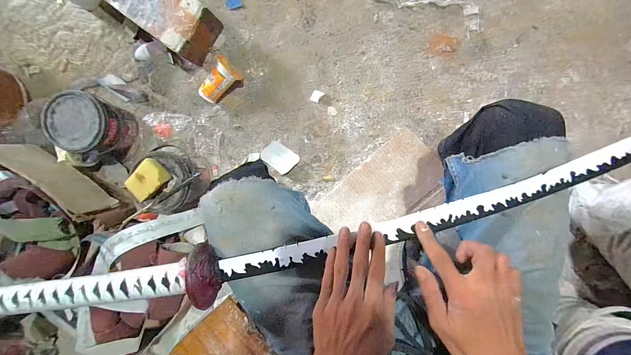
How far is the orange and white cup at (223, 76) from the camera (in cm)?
62.3
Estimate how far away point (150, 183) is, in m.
0.512
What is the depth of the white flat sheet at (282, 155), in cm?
64.3
